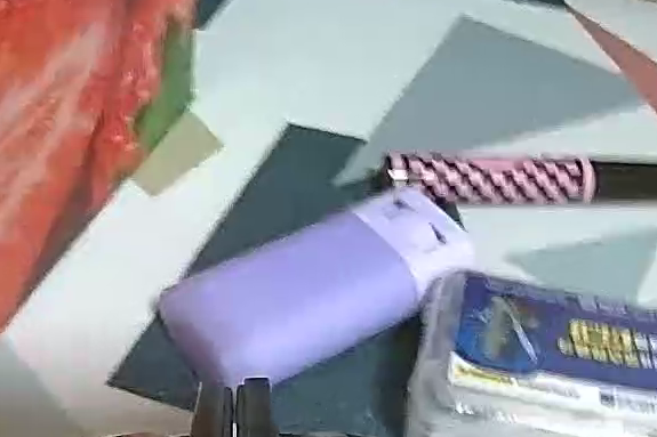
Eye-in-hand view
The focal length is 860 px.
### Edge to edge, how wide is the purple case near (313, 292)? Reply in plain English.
The purple case near (313, 292) is roughly 3.9 centimetres across.

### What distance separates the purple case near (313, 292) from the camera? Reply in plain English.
The estimated depth of the purple case near (313, 292) from the camera is 23.6 centimetres.

